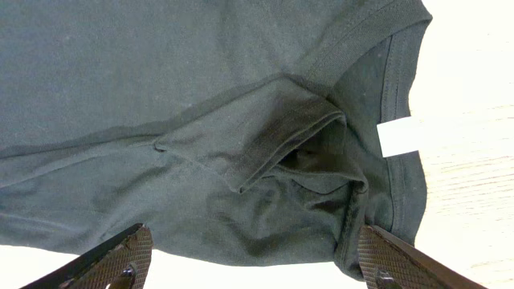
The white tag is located 17cm from the end effector's fingertips.
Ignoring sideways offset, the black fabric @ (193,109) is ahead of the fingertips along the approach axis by 16cm.
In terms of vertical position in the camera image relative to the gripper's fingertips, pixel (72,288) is further down.
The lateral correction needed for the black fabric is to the left.
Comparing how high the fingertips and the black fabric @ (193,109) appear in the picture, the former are lower.
